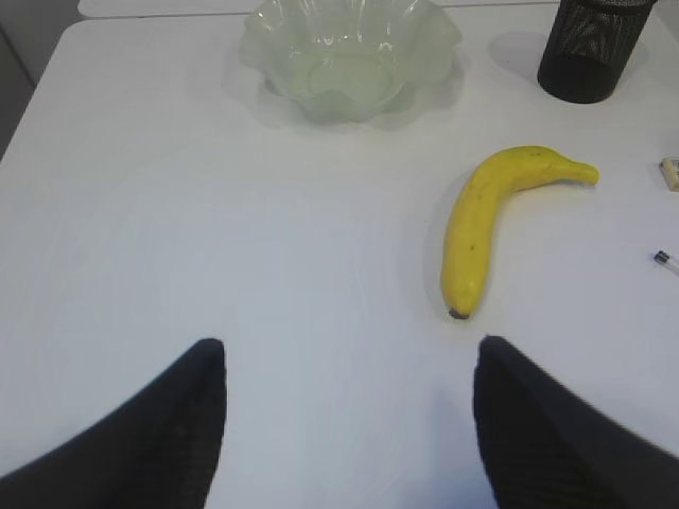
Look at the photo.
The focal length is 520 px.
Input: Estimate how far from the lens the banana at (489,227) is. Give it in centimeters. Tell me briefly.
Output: Depth: 40 cm.
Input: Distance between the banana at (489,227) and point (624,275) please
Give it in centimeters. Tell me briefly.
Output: Close to 11 cm.
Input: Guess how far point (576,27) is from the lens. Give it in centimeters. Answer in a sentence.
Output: It's 49 cm away.
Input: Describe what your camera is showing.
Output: Two dark gripper fingers reach over a white table that has a banana, a pale green bowl with a wavy rim, a black mesh container and a couple of small items at the right edge.
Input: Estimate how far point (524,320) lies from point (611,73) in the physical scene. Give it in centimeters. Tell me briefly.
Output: ~29 cm
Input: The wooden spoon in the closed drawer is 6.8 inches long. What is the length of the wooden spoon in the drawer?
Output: The wooden spoon is 6.8 inches long.
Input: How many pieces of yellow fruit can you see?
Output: Just one
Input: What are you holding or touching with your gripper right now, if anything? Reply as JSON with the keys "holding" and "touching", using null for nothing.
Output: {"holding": null, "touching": null}
